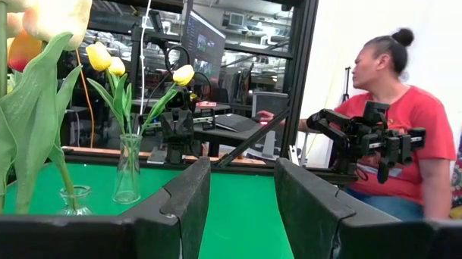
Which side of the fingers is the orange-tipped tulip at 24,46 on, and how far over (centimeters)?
Left 15.7 cm
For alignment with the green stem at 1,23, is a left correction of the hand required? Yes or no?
Yes
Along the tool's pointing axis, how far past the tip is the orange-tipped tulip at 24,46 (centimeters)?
Roughly 9.3 cm
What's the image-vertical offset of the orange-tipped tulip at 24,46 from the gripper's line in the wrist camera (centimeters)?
Up 4.9 cm
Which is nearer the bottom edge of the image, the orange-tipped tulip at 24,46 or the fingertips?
The fingertips
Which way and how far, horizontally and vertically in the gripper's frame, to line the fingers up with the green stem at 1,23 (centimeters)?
Left 13.8 cm, up 6.2 cm
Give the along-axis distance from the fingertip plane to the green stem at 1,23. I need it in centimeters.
Roughly 5.6 cm
